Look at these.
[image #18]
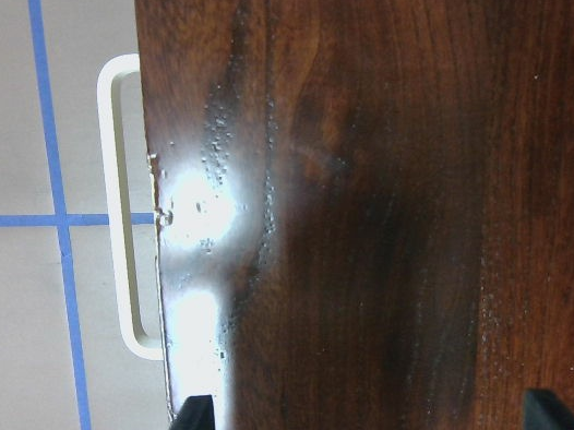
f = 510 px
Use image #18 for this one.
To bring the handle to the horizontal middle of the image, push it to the right.
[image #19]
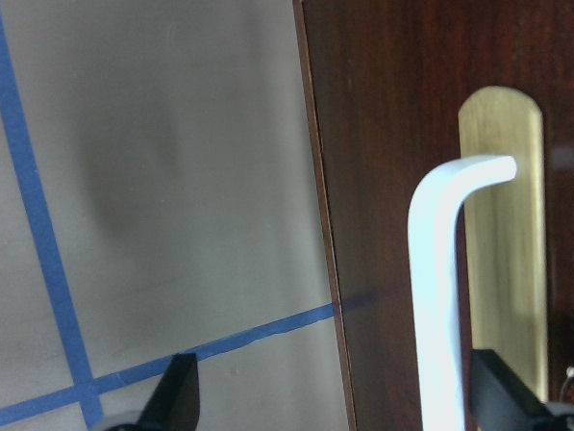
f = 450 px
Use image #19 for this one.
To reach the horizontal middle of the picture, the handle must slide left.
